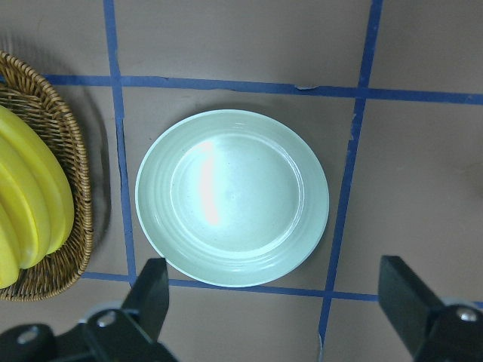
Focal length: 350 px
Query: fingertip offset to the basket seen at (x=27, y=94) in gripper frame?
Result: left 23.2 cm, then up 8.2 cm, then forward 20.2 cm
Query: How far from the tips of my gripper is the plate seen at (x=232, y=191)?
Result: around 21.6 cm
